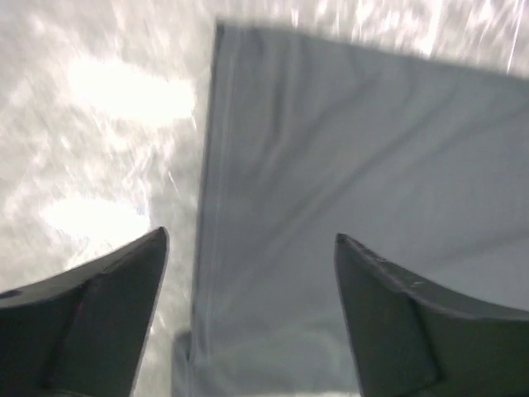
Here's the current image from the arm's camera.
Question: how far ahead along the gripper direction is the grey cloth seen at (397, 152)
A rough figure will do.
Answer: 18 centimetres

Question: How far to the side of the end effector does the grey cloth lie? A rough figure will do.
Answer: right 15 centimetres

